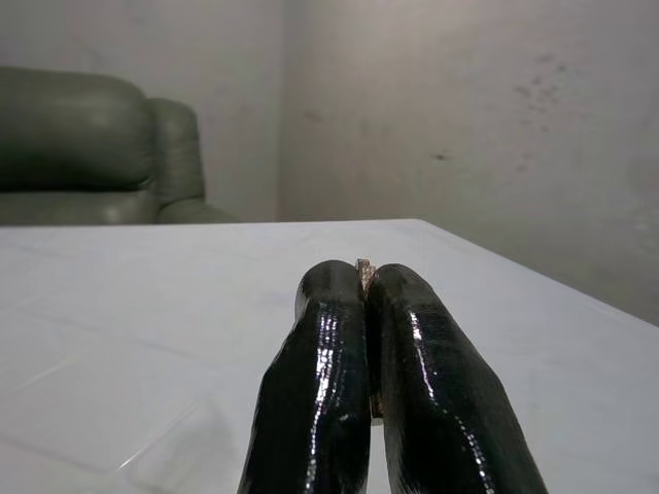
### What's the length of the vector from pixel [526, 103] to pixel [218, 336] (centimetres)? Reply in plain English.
The distance from pixel [526, 103] to pixel [218, 336] is 72.4 cm.

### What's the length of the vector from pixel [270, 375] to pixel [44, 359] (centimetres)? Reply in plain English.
The distance from pixel [270, 375] to pixel [44, 359] is 32.9 cm.

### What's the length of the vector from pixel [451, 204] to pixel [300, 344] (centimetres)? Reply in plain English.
The distance from pixel [451, 204] to pixel [300, 344] is 89.9 cm.

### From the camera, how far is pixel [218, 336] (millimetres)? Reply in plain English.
Pixel [218, 336] appears at a camera distance of 367 mm.

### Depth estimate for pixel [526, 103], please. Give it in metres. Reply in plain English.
The distance between the lens and pixel [526, 103] is 0.794 m.

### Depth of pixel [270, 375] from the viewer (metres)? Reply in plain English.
The z-distance from the camera to pixel [270, 375] is 0.064 m.

